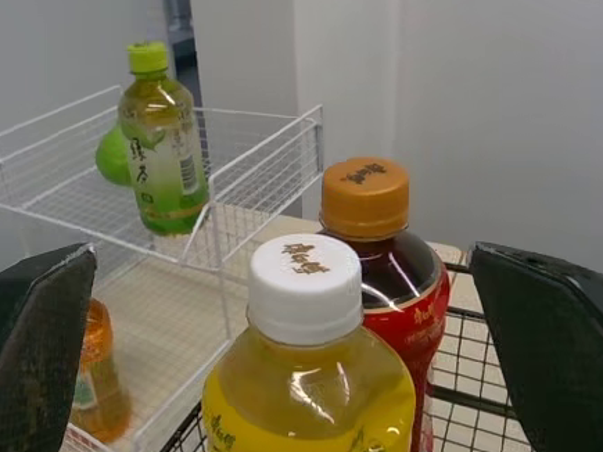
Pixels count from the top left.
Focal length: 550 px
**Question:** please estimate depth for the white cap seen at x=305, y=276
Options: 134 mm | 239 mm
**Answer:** 134 mm

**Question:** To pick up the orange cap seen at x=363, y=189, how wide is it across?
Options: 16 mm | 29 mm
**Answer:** 29 mm

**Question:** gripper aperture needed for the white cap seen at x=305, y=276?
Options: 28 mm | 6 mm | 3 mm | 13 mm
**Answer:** 28 mm

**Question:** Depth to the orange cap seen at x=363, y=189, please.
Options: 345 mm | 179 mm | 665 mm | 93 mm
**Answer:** 179 mm

